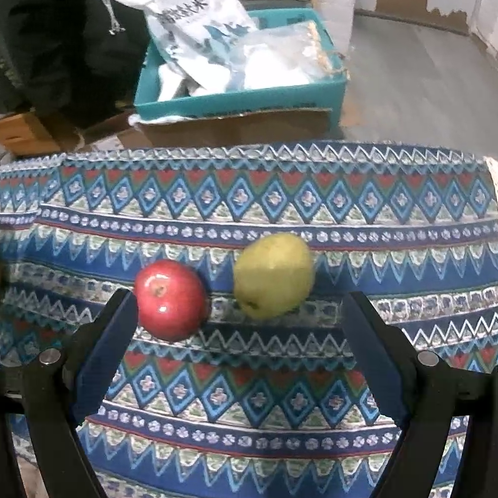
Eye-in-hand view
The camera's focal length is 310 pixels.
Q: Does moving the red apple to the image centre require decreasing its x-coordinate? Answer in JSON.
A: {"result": "no"}
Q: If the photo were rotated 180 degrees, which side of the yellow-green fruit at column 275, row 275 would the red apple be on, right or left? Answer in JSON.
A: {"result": "right"}
